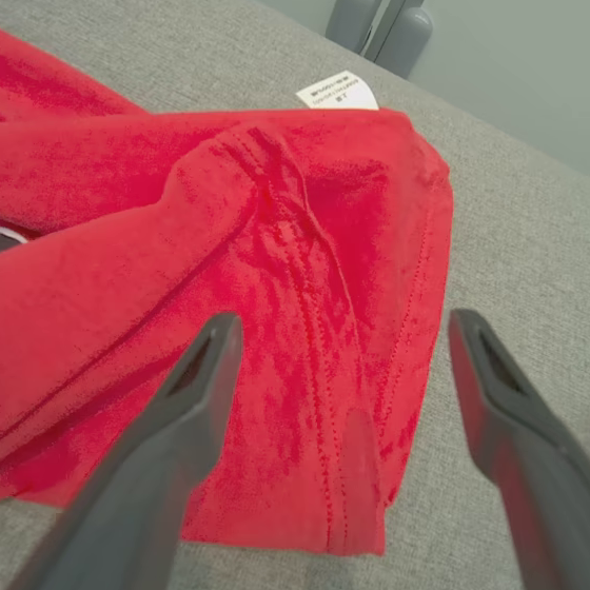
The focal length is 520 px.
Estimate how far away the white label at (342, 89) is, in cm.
21.7
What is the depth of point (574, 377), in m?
0.245
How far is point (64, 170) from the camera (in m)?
0.163
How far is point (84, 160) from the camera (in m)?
0.165
